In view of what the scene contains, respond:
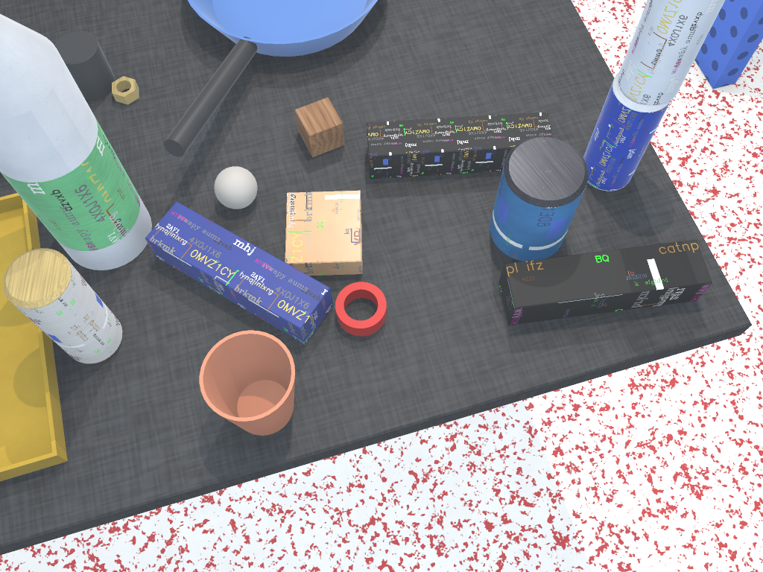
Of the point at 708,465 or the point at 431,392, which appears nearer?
the point at 431,392

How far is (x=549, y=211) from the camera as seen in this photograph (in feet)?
2.12

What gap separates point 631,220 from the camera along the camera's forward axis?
756mm

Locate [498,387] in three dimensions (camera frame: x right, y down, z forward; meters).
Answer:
(0.107, 0.093, 0.681)

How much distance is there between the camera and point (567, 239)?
0.75 m

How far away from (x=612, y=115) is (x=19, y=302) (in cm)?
52.7

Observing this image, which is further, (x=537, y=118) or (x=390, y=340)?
(x=537, y=118)

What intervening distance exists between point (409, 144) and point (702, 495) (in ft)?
3.22

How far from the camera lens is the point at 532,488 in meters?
1.37

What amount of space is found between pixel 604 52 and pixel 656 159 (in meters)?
1.15

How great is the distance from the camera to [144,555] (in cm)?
133.2

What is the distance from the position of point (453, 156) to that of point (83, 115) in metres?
0.35

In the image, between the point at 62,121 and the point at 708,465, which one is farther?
the point at 708,465

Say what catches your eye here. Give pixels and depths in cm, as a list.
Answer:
- ball [235, 188]: 73.3 cm
- box [603, 281]: 68.1 cm

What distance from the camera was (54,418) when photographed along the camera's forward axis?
656 mm

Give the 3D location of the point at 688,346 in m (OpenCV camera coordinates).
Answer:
(0.292, 0.058, 0.710)

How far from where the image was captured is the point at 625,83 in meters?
0.64

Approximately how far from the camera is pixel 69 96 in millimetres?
566
